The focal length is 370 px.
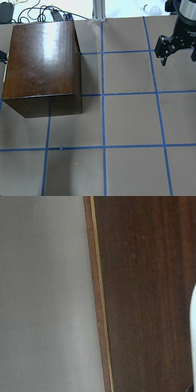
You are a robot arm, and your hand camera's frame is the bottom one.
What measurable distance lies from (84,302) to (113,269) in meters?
0.041

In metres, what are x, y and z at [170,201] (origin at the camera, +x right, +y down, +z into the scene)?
(0.036, -0.045, 0.181)

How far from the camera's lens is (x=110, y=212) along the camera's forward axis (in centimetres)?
23.5

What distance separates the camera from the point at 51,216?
254 mm

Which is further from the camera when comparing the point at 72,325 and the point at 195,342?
the point at 72,325

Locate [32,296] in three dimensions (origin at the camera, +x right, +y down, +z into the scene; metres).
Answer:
(-0.045, 0.002, 0.253)

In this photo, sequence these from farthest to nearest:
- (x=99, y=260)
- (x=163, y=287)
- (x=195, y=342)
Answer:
(x=99, y=260), (x=163, y=287), (x=195, y=342)

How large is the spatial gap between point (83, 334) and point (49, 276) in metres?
0.051

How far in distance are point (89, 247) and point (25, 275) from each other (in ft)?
0.170

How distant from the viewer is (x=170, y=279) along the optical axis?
0.628 ft

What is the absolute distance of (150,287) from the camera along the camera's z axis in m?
0.210

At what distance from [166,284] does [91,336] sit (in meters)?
0.098

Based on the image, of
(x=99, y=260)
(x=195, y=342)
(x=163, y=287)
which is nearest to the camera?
(x=195, y=342)

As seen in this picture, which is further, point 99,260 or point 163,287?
point 99,260

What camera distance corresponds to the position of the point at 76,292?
0.268m

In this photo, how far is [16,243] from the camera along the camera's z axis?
24.4cm

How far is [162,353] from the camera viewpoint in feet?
0.691

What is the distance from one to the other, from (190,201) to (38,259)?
0.120 metres

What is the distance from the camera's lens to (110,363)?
271 mm

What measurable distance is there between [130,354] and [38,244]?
97 millimetres

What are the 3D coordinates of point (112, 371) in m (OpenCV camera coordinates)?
(0.011, 0.057, 0.272)

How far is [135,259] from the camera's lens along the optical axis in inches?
8.60
